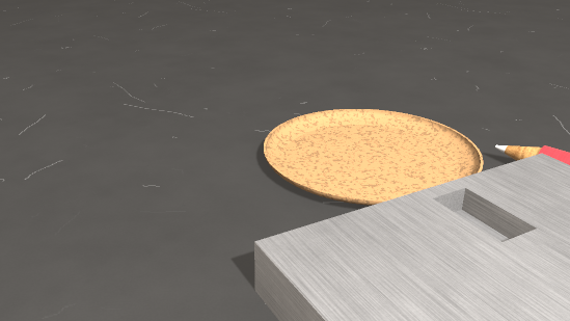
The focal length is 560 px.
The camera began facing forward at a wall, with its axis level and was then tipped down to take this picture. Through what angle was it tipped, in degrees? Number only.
26
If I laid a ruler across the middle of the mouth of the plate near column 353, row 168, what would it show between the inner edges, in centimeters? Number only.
13
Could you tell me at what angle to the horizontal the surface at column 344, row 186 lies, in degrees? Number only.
0
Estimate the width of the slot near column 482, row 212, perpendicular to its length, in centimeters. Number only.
2
